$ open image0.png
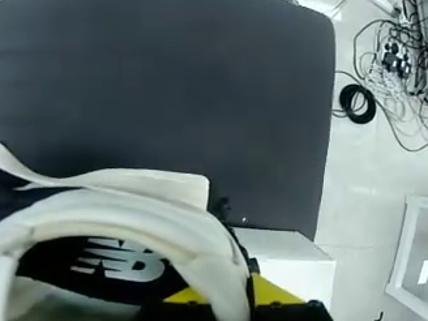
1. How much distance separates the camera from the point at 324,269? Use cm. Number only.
26.9
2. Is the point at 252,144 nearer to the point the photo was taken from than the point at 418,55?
yep
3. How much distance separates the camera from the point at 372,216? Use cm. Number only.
119.1
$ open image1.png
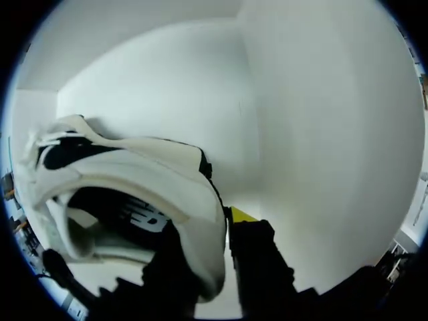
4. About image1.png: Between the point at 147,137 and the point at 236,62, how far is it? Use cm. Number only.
12.5
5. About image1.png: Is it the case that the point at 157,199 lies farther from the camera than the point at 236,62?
nope
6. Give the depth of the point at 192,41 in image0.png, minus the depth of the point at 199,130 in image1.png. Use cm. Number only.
27.1
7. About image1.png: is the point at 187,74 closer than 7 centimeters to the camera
nope
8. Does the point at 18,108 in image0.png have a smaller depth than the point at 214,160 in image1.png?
nope
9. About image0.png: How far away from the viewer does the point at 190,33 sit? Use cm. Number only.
41.1
